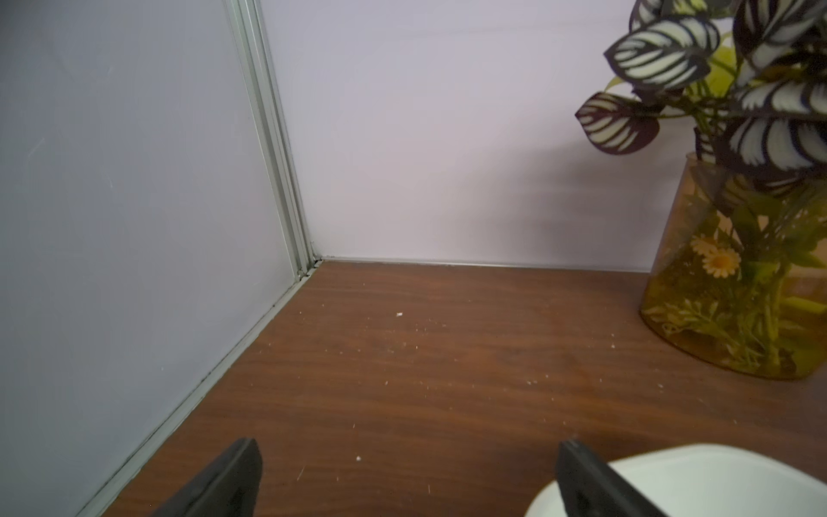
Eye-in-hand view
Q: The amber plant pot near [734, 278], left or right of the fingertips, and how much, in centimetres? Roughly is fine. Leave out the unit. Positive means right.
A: +29
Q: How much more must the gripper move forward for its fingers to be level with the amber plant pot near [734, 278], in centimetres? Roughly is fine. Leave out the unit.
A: 17
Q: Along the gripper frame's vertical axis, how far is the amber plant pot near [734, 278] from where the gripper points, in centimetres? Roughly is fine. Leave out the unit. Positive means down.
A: +3
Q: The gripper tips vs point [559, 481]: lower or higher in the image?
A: higher
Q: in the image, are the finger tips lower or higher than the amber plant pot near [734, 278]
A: lower
